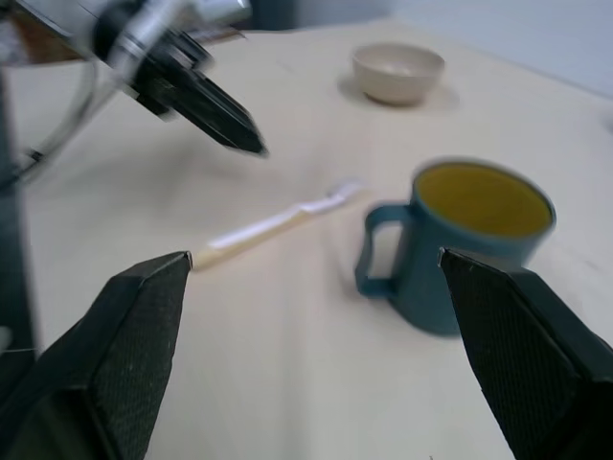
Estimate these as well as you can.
How far into the scene is the point at (375,228), counting from the camera? No need to be exact.
0.22 meters
Distance, the point at (506,367) to the point at (539,425)? No need to be exact.
0.01 meters
Please give distance of the point at (110,400) from the point at (139,409). No need to be exact.
0.01 meters
